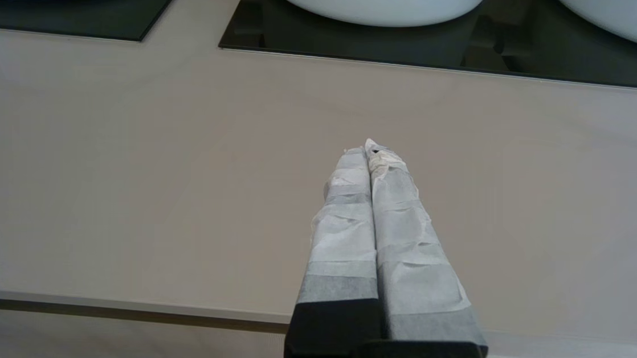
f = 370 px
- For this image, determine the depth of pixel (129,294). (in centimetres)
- Around 22.8 cm.
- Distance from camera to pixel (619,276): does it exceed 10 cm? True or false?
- true
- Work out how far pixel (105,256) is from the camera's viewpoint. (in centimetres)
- I'd say 24.2 cm.
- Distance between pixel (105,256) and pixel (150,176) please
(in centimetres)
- About 6.5 cm.
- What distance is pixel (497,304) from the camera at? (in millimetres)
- It's roughly 220 mm from the lens.
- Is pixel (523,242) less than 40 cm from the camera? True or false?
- true
